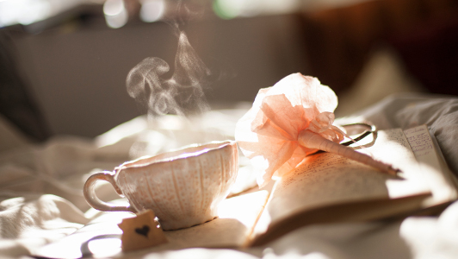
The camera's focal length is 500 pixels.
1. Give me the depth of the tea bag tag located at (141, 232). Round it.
approx. 34 centimetres
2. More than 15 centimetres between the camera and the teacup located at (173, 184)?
yes
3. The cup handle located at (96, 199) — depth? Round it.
approx. 40 centimetres
